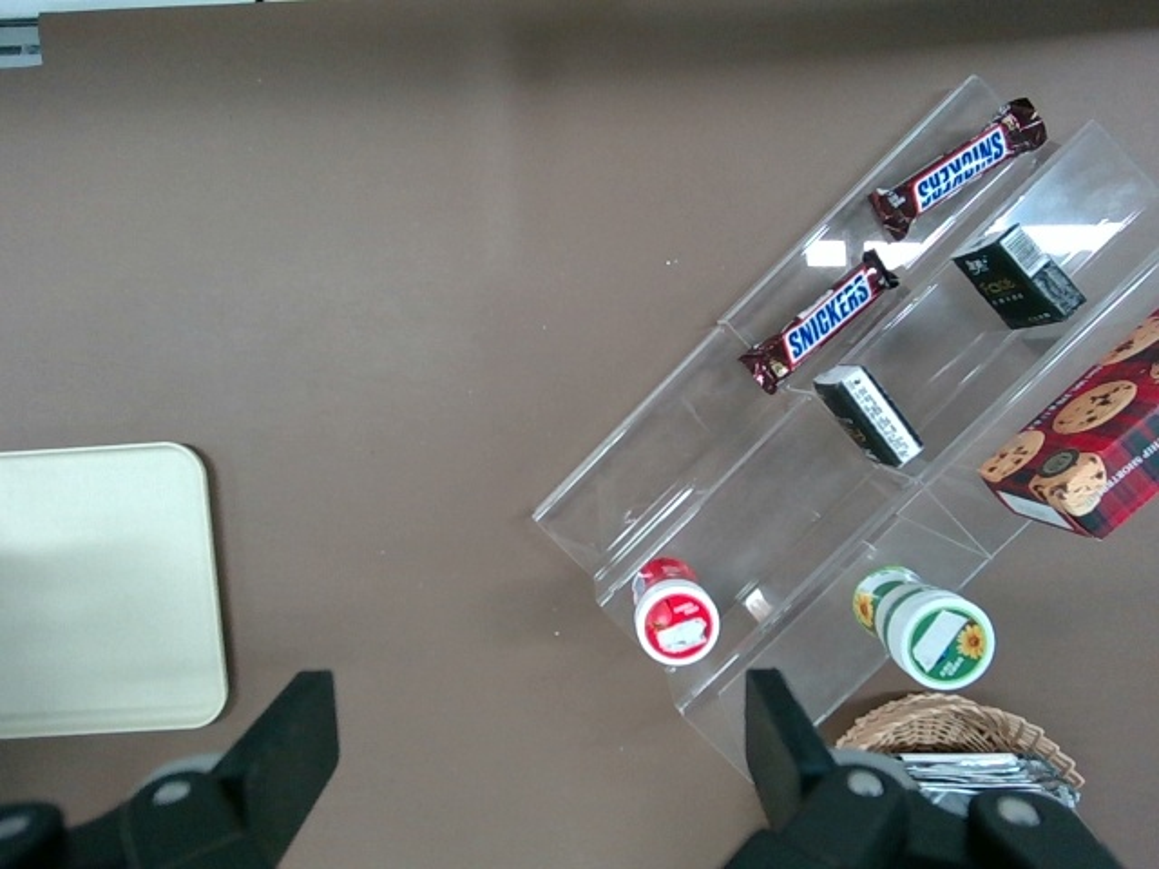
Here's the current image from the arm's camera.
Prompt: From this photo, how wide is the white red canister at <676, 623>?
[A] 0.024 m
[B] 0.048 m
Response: B

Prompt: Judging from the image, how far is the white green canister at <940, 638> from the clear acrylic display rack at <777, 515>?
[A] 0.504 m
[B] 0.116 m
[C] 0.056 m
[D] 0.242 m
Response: D

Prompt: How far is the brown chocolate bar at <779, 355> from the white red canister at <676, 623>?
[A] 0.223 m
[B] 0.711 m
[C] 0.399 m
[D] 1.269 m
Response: A

